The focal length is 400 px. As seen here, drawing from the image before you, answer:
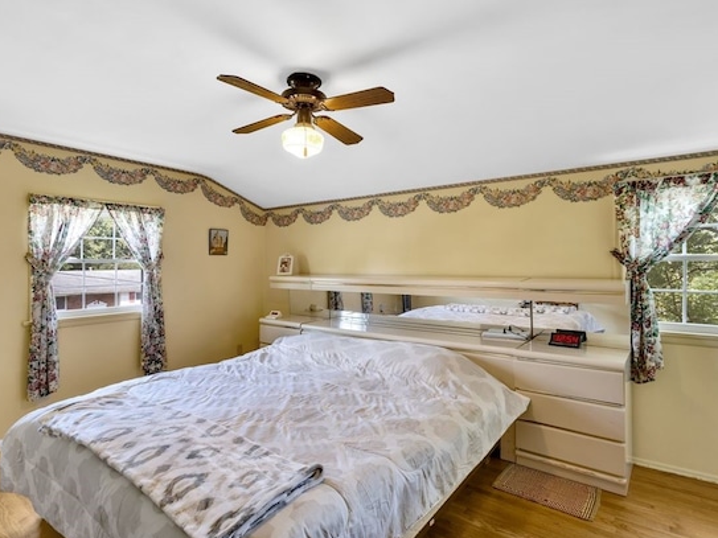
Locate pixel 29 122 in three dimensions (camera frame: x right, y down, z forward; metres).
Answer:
(-2.35, -1.05, 2.85)

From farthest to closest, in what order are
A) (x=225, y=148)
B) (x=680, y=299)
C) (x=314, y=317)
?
(x=314, y=317) > (x=225, y=148) > (x=680, y=299)

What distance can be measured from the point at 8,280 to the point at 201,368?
5.48ft

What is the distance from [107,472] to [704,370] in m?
3.42

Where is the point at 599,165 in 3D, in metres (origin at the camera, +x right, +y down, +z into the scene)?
(1.74, -0.75, 2.85)

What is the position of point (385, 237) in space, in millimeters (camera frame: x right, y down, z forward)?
(269, -321, 4001)

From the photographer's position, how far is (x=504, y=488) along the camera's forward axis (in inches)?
98.8

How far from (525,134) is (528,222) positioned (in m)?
0.78

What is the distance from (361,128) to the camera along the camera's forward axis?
2849 millimetres

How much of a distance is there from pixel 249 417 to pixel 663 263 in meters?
2.98

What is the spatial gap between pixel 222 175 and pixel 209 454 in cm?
325

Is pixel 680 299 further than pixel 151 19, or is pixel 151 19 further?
pixel 680 299

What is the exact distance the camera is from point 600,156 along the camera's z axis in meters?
2.74

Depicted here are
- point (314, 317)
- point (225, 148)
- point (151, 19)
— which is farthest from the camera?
point (314, 317)

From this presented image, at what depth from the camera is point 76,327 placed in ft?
11.4

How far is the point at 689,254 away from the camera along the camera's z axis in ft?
8.97

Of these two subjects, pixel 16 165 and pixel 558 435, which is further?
pixel 16 165

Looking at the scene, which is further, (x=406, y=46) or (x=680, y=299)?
(x=680, y=299)

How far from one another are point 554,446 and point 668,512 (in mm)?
637

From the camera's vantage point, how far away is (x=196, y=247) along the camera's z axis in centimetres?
430

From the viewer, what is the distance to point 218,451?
1624 millimetres

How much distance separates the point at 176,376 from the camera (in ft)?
9.17

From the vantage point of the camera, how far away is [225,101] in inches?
100
